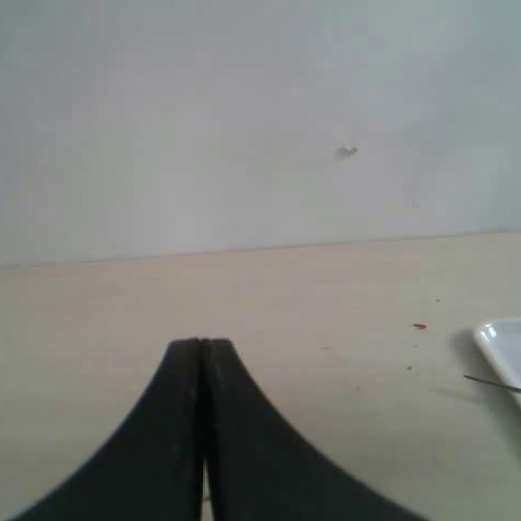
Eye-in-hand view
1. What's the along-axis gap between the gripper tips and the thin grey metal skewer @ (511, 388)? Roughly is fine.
Around 25 cm to go.
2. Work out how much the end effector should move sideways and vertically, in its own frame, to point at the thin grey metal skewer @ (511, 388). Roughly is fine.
You'd move 24 cm right and 18 cm down.
